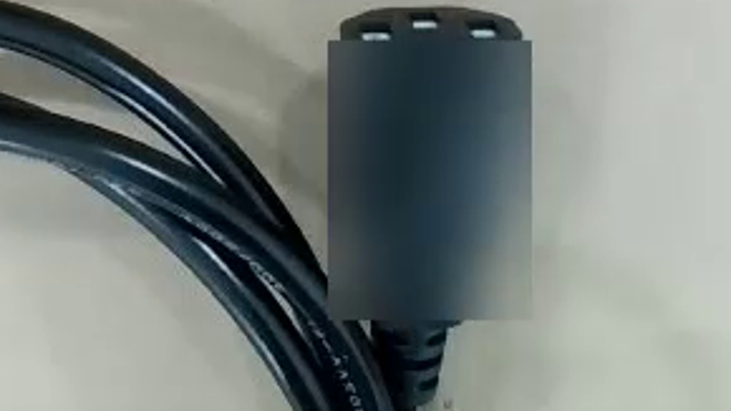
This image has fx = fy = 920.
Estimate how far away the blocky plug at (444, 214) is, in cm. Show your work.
True size ≈ 2.6 cm
Edge pixels: (328, 214), (530, 214)
Size in pixels = 530 - 328 = 202 px
Depth = focal length × true size / size in pixels = 920 × 2.6 / 202 = 11.8 cm
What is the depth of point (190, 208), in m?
0.13
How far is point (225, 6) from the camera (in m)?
0.13
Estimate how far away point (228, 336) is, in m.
0.16
